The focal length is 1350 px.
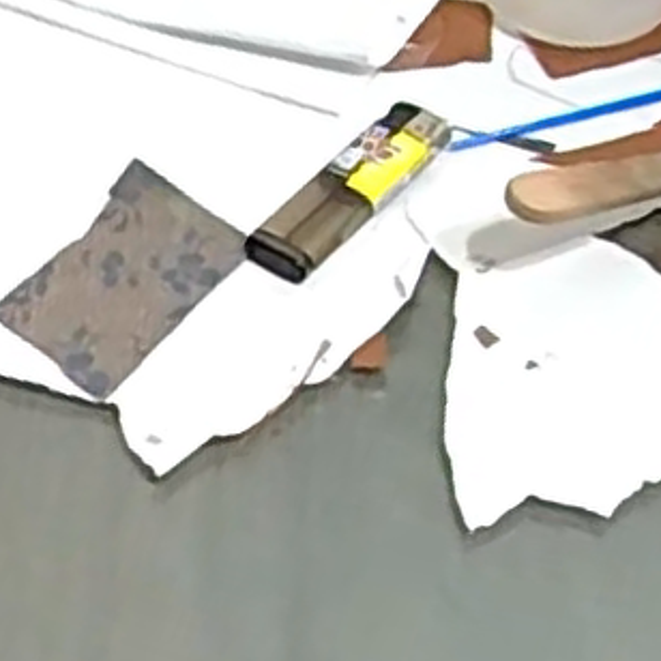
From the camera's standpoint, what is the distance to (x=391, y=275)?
0.408m

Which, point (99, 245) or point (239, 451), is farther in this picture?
point (99, 245)

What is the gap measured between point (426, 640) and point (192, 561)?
64 millimetres

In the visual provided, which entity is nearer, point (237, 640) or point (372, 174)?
point (237, 640)

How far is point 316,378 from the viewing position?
386mm

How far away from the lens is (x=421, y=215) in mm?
426

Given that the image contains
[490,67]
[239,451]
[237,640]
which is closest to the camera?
[237,640]

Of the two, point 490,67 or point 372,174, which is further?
point 490,67

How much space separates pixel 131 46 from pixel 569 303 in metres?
0.186

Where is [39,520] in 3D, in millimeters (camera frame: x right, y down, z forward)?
(-76, 50, 358)

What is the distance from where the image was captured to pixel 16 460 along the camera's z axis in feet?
1.216

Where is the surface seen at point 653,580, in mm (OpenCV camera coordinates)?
(83, 64, 339)

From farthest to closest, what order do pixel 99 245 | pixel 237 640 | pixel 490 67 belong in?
pixel 490 67, pixel 99 245, pixel 237 640

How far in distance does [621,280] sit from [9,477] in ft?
0.613

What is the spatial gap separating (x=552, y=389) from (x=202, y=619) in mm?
119

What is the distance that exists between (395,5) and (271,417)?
195mm

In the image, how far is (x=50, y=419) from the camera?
1.240 feet

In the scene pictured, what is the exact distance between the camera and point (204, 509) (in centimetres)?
35.5

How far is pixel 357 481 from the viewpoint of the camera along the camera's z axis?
1.176 feet

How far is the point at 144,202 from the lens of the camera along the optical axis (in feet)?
1.374

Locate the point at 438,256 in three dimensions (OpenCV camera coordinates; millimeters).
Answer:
(33, -23, 413)

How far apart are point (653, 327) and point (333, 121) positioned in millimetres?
135

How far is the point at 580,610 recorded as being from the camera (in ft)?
1.091
